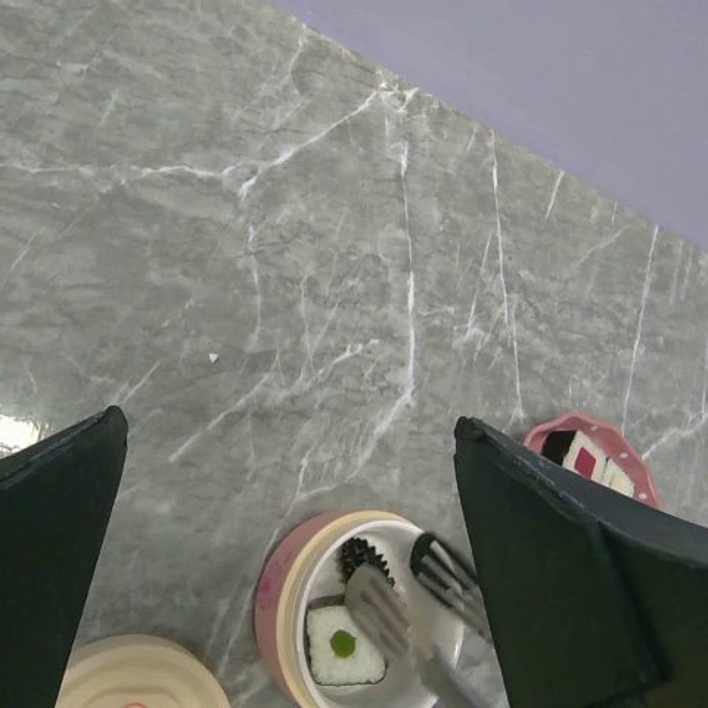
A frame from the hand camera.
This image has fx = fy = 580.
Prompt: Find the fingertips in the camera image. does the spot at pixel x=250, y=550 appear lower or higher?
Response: lower

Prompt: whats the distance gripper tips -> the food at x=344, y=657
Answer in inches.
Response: 8.5

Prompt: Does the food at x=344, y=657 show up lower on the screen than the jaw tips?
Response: yes

